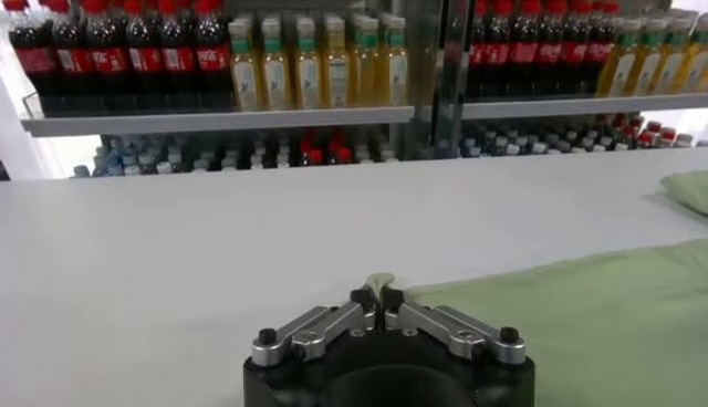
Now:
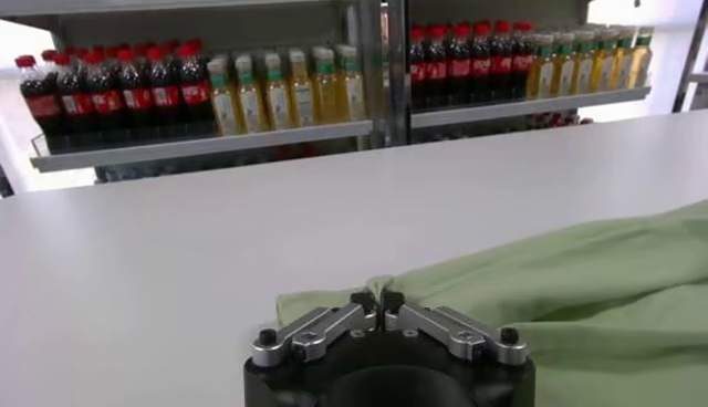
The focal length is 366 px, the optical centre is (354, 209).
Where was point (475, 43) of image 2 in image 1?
[545, 24]
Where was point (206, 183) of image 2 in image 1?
[215, 192]
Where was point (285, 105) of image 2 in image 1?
[316, 81]
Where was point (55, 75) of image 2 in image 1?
[50, 24]
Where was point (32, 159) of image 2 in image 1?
[23, 122]
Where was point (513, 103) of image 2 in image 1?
[579, 99]
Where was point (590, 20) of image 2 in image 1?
[674, 5]
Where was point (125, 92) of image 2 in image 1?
[131, 50]
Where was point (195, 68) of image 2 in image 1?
[214, 27]
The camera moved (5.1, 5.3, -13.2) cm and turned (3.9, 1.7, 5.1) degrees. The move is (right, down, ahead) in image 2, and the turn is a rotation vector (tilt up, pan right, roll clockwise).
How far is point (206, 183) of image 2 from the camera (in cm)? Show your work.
In image 1: (215, 192)
Lens distortion: small
Without the rotation = (215, 192) rotated by (-3.9, -1.7, -5.1) degrees = (203, 230)
Parallax in y = 230 − 183 = 47 px
Pixels from centre = 230 − 209 = 21 px
Depth = (focal length × move down − pixels from centre × move ahead) ÷ parallax = (366 × 5.3 − 21 × (-13.2)) ÷ 47 = (1939.8 − (-277.2)) ÷ 47 = 2217 ÷ 47 = 47.2 cm
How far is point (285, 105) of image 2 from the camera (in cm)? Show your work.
In image 1: (316, 81)
Lens distortion: small
Without the rotation = (316, 81) rotated by (-3.9, -1.7, -5.1) degrees = (296, 112)
Parallax in x = 296 − 285 = 11 px
Pixels from centre = 296 − 354 = -58 px
Depth = (focal length × move right − pixels from centre × move ahead) ÷ parallax = (366 × 5.1 − (-58) × (-13.2)) ÷ 11 = (1866.6 − 765.6) ÷ 11 = 1101 ÷ 11 = 100.1 cm
